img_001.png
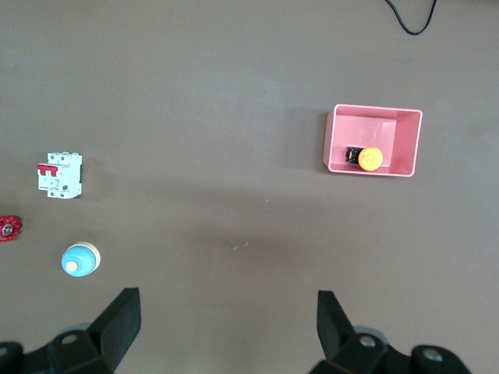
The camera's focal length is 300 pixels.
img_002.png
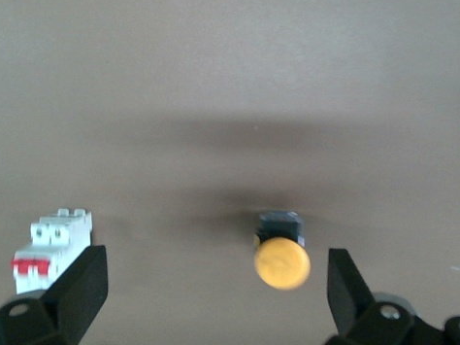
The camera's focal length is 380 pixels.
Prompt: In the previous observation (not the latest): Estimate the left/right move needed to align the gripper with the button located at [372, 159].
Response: My estimate is 20.5 cm to the right.

